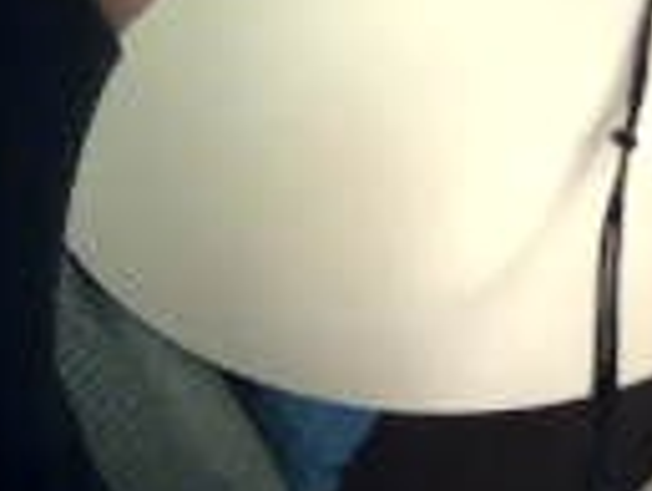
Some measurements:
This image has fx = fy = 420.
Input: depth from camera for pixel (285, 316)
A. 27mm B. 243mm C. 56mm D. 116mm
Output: B. 243mm
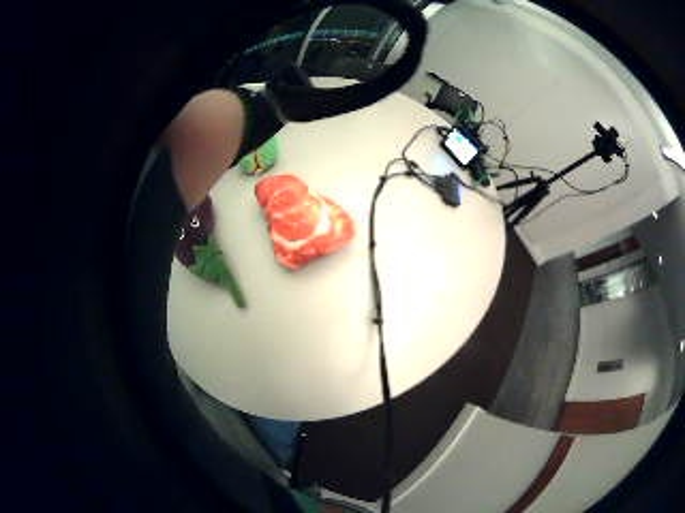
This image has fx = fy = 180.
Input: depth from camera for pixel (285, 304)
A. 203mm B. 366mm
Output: A. 203mm
